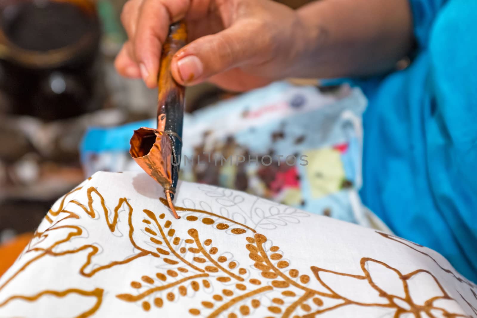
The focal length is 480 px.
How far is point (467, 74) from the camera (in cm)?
35.3
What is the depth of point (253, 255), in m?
0.273
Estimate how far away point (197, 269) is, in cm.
26.2
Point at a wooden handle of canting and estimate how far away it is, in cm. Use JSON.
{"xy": [171, 100], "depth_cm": 32.1}
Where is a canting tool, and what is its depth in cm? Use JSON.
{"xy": [169, 123], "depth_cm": 30.6}
